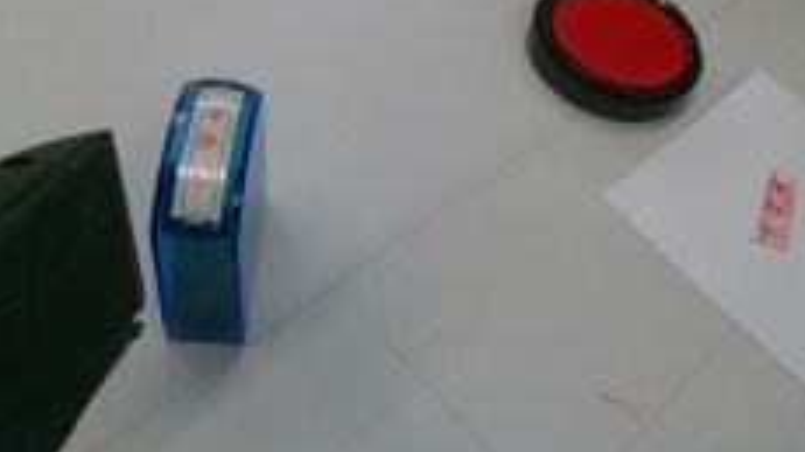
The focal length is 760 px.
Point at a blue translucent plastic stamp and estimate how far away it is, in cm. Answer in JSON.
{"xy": [211, 176], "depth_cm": 17.0}
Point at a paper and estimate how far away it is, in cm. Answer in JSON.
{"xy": [757, 201], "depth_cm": 27.8}
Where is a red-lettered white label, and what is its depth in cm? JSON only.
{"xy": [215, 117], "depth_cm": 17.7}
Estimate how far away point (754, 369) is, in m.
0.24
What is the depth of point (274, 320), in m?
0.21
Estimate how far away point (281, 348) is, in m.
0.21
